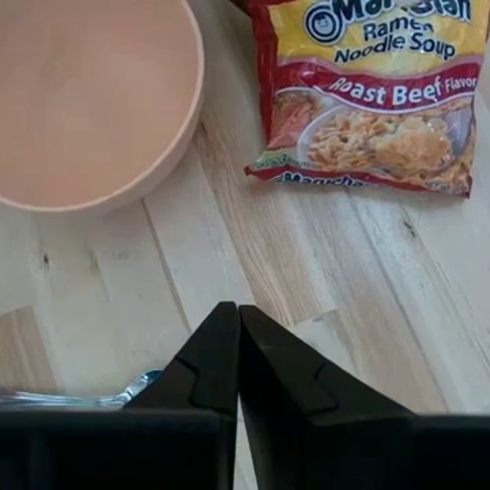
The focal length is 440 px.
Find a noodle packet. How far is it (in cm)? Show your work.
Pixel: (370, 61)
Edge pixels: (260, 94), (474, 97)
Size in the image = sqrt((474 - 260)^2 + (97 - 94)^2) = 214 px
Actual size ≈ 11.5 cm
Depth = focal length * actual size / size in the image = 440 * 11.5 / 214 = 23.6 cm
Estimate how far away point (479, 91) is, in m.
0.270
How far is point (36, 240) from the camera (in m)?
0.302
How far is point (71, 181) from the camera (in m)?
0.280
